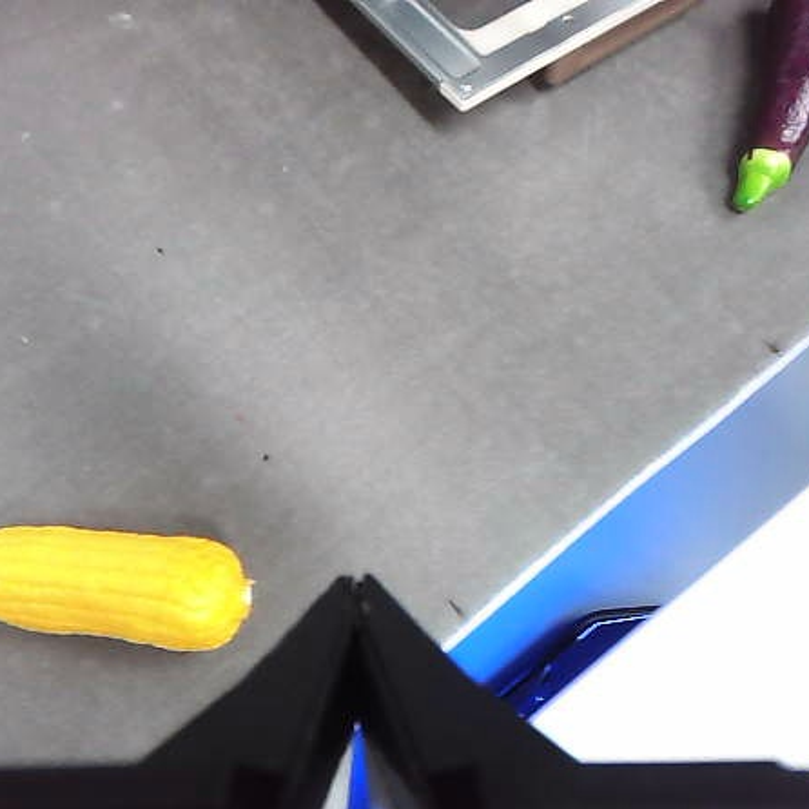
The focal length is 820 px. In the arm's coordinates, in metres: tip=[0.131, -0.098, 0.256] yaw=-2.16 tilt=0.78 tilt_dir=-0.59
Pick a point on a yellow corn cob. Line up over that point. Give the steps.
Yellow corn cob: pixel (178, 594)
Going straight down, the gripper lands at: (362, 750)
Error right in the picture ≈ -0.074 m
Error up in the picture ≈ 0.056 m
Picture right, in the arm's axes = (cos(yaw), sin(yaw)) = (cos(-2.16), sin(-2.16)) = (-0.556, -0.831)
Picture up, in the arm's axes = (-sin(yaw), cos(yaw)) = (0.831, -0.556)
Move = error right × picture right + error up × picture up = -0.074 × (-0.556, -0.831) + 0.056 × (0.831, -0.556) = (0.088, 0.030) m
Target = tip + move = (0.131, -0.098) + (0.088, 0.030) = (0.219, -0.068) m
Length of the move = √(0.088² + 0.030²) = 0.093 m
Lined up to begin with (within 0.02 m)? 0.093 ≥ 0.02, so no
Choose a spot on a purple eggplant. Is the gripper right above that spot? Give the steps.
Purple eggplant: pixel (766, 164)
Going straight down, the gripper lands at: (362, 750)
Error right in the picture ≈ 0.219 m
Error up in the picture ≈ 0.291 m
Picture right, in the arm's axes = (cos(yaw), sin(yaw)) = (cos(-2.16), sin(-2.16)) = (-0.556, -0.831)
Picture up, in the arm's axes = (-sin(yaw), cos(yaw)) = (0.831, -0.556)
Move = error right × picture right + error up × picture up = 0.219 × (-0.556, -0.831) + 0.291 × (0.831, -0.556) = (0.120, -0.344) m
Target = tip + move = (0.131, -0.098) + (0.120, -0.344) = (0.251, -0.442) m
Length of the move = √(0.120² + (-0.344)²) = 0.364 m
Lined up (within 0.02 m)? 0.364 ≥ 0.02, so no
